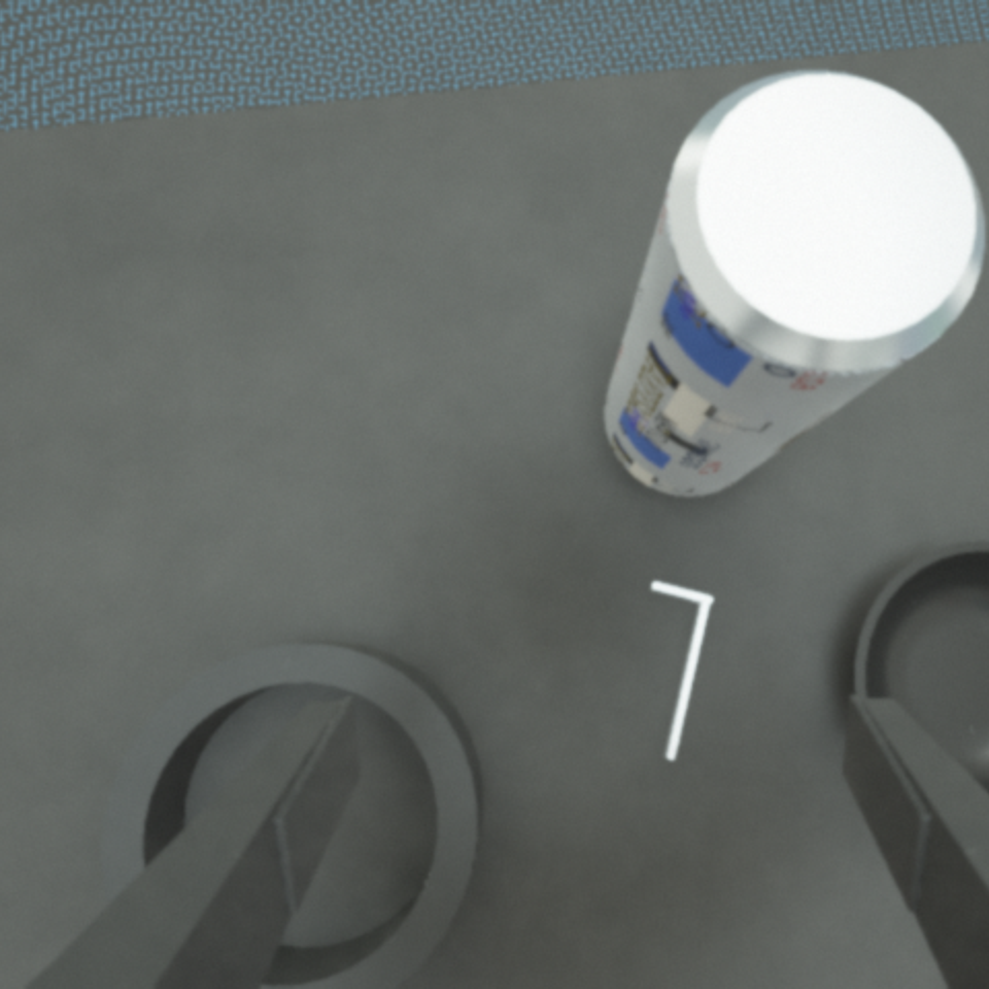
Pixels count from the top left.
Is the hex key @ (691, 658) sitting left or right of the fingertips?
right

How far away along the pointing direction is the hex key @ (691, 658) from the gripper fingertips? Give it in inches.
around 3.7in

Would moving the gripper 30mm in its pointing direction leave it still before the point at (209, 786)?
yes

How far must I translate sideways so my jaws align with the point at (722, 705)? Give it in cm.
right: 3.8cm

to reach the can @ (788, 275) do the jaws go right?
yes

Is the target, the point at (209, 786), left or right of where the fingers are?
left

